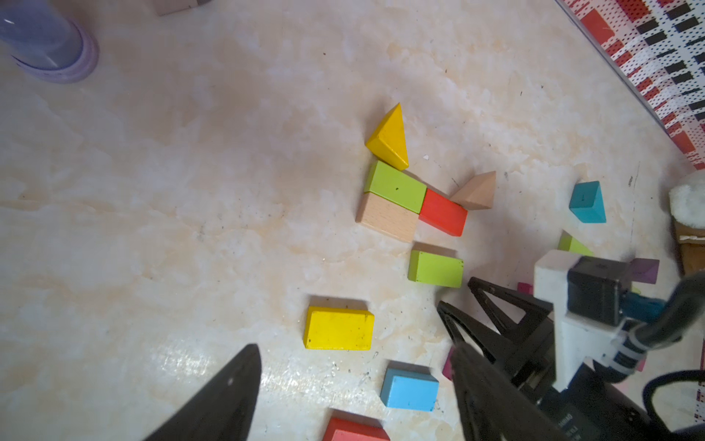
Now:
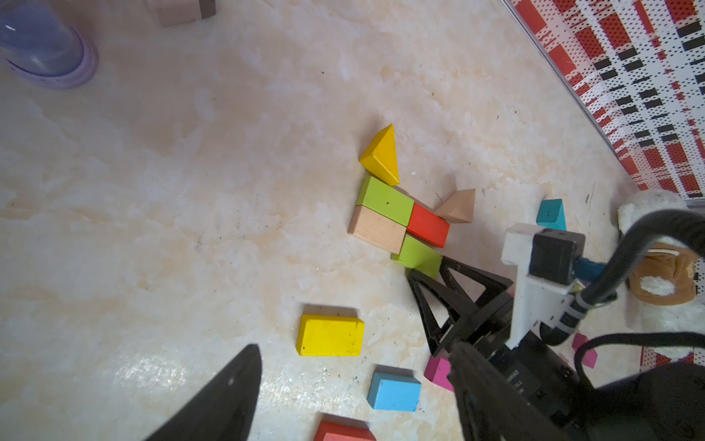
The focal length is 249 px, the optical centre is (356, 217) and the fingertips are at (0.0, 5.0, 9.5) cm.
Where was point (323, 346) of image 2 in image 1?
[330, 339]
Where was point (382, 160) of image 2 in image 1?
[389, 143]
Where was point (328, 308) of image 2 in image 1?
[336, 300]
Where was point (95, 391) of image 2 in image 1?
[104, 379]
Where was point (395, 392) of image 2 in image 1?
[409, 390]
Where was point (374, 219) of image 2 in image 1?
[383, 206]
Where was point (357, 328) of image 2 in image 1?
[367, 321]
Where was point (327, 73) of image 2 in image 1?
[329, 54]
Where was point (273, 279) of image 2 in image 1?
[277, 269]
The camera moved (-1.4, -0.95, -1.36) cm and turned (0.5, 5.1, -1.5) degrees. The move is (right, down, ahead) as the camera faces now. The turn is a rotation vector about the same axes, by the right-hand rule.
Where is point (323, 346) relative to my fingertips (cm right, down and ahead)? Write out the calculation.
In image 1: (330, 339)
Lens distortion: small
Without the rotation = (330, 339) rotated by (-0.5, -5.1, 1.5) degrees = (304, 342)
Parallax in x = 304 - 323 = -19 px
Pixels from centre = 304 - 356 = -52 px
Depth = (focal length * move right - pixels from centre * move ahead) / parallax = (249 * (-1.4) - (-52) * (-1.36)) / (-19) = (-348.6 - 70.72) / (-19) = -419.32 / (-19) = 22.1 cm
Right of the camera ~ -3.0 cm
Down from the camera ~ 10.7 cm
Offset = (right, down, depth) - fingertips = (-3.0, 10.7, 22.1) - (0.0, 5.0, 9.5) = (-3.0, 5.7, 12.6) cm
Is that point where the fingertips would close? no
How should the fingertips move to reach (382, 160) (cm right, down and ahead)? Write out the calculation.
In image 1: (389, 143)
Lens distortion: small
Without the rotation = (389, 143) rotated by (-0.5, -5.1, 1.5) degrees = (368, 147)
Parallax in x = 368 - 382 = -14 px
Pixels from centre = 368 - 356 = 12 px
Depth = (focal length * move right - pixels from centre * move ahead) / parallax = (249 * (-1.4) - 12 * (-1.36)) / (-14) = (-348.6 - (-16.32)) / (-14) = -332.28 / (-14) = 23.7 cm
Right of the camera ~ 2.5 cm
Down from the camera ~ -5.1 cm
Offset = (right, down, depth) - fingertips = (2.5, -5.1, 23.7) - (0.0, 5.0, 9.5) = (2.5, -10.1, 14.2) cm
Is that point where the fingertips would close? no
